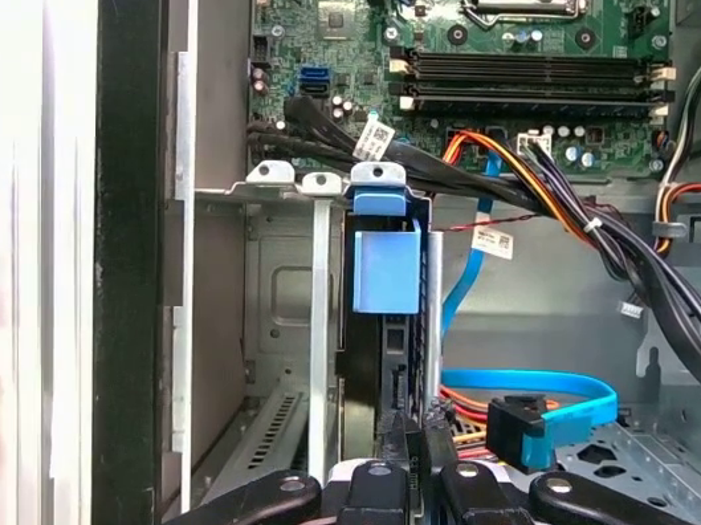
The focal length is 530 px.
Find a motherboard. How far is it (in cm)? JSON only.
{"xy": [512, 21], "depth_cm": 30.4}
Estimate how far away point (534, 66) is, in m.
0.299
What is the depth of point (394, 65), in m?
0.287
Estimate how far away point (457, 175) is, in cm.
24.5
